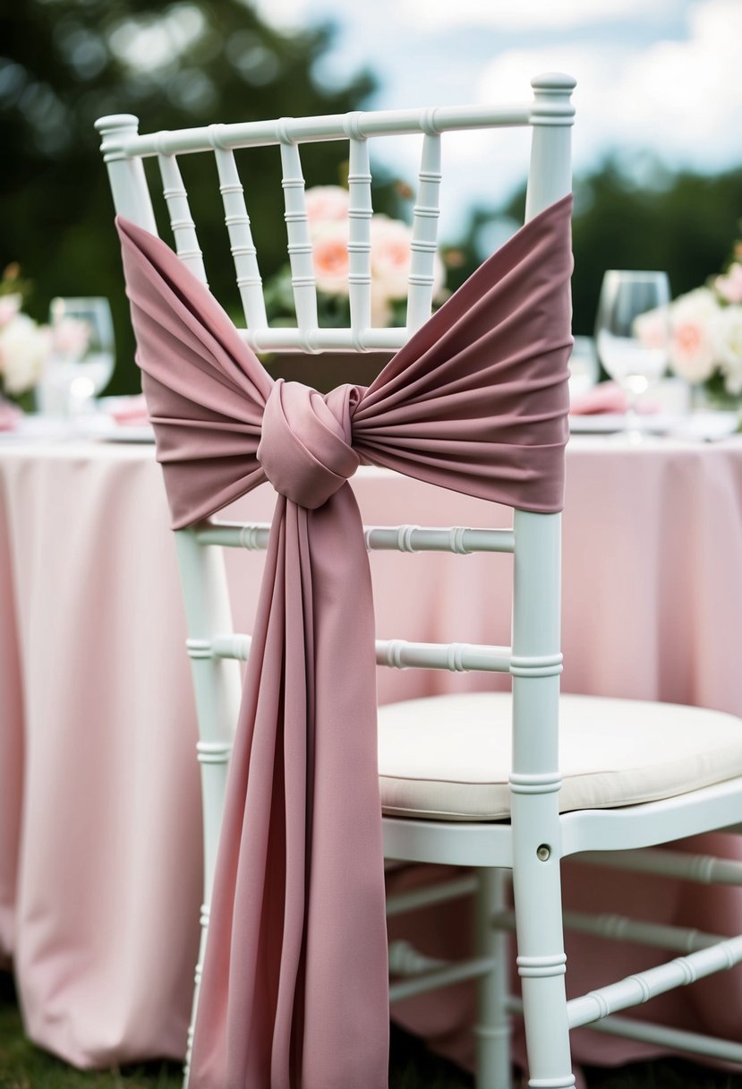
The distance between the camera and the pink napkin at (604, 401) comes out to 2.58 m.
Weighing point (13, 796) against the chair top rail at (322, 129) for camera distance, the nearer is the chair top rail at (322, 129).
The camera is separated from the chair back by 1.86 m.
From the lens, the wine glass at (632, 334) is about 2.38 m away.
